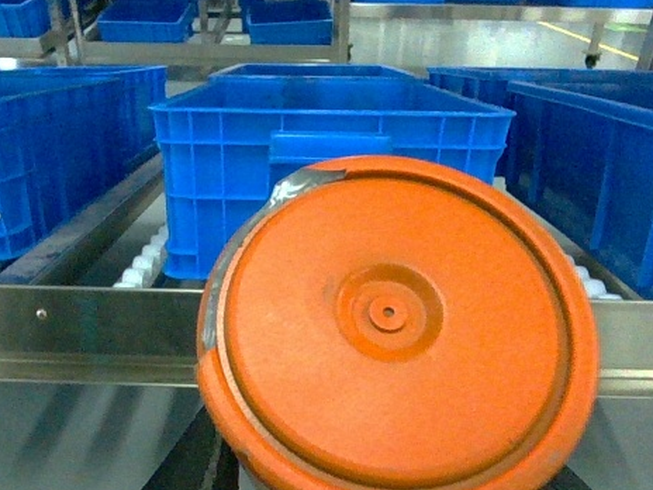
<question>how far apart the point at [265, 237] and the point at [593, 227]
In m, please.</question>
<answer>0.645 meters</answer>
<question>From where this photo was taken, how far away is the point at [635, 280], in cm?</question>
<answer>55.9 centimeters</answer>
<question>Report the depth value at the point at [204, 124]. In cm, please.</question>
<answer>48.0 centimeters</answer>
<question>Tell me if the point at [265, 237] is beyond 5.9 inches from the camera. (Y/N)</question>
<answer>N</answer>
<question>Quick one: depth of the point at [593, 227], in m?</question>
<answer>0.640 meters</answer>
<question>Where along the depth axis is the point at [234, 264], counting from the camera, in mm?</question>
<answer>67 millimeters</answer>
